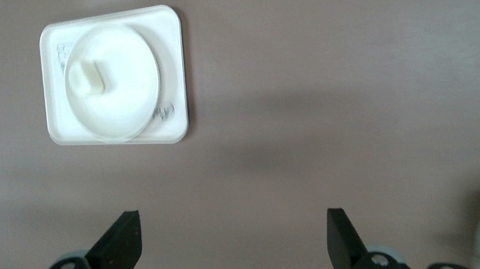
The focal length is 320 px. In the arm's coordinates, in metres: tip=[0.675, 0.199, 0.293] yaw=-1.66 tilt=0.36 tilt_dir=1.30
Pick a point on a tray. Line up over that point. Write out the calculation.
Tray: at (175, 34)
Spot straight below the gripper: (318, 131)
Offset right in the image ~ -0.217 m
Offset up in the image ~ 0.146 m
Image right, in the arm's axes = (cos(yaw), sin(yaw)) = (cos(-1.66), sin(-1.66)) = (-0.089, -0.996)
Image up, in the arm's axes = (-sin(yaw), cos(yaw)) = (0.996, -0.089)
Move = offset right * image right + offset up * image up = -0.217 * (-0.089, -0.996) + 0.146 * (0.996, -0.089) = (0.165, 0.203) m
Goal = tip + move = (0.675, 0.199) + (0.165, 0.203) = (0.840, 0.402) m
Length of the move = sqrt(0.165**2 + 0.203**2) = 0.262 m
Lined up already (within 0.02 m)? 0.262 >= 0.02, so no
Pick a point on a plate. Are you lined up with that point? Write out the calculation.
Plate: at (126, 94)
Spot straight below the gripper: (318, 131)
Offset right in the image ~ -0.315 m
Offset up in the image ~ 0.052 m
Image right, in the arm's axes = (cos(yaw), sin(yaw)) = (cos(-1.66), sin(-1.66)) = (-0.089, -0.996)
Image up, in the arm's axes = (-sin(yaw), cos(yaw)) = (0.996, -0.089)
Move = offset right * image right + offset up * image up = -0.315 * (-0.089, -0.996) + 0.052 * (0.996, -0.089) = (0.080, 0.309) m
Goal = tip + move = (0.675, 0.199) + (0.080, 0.309) = (0.755, 0.508) m
Length of the move = sqrt(0.080**2 + 0.309**2) = 0.319 m
Lined up (within 0.02 m)? 0.319 >= 0.02, so no
